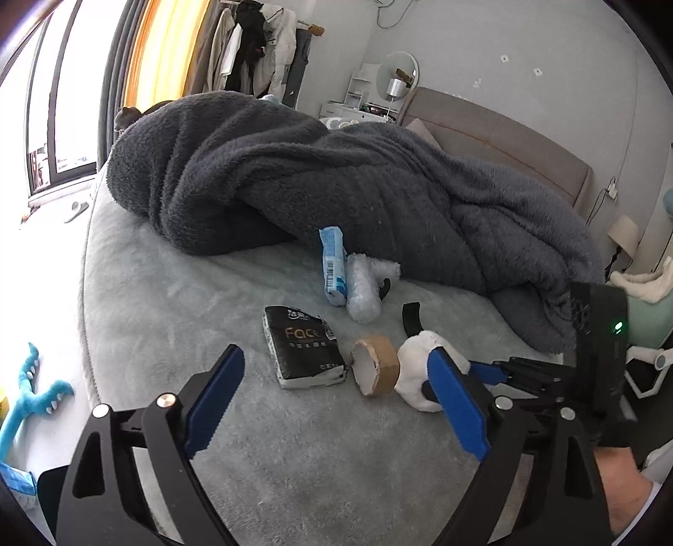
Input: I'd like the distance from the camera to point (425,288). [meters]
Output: 0.35
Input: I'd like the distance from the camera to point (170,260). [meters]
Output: 0.26
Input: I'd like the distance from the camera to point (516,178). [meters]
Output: 0.32
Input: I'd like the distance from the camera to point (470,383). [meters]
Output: 0.08
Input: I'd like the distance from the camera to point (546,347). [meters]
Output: 0.26
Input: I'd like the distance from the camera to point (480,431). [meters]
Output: 0.06
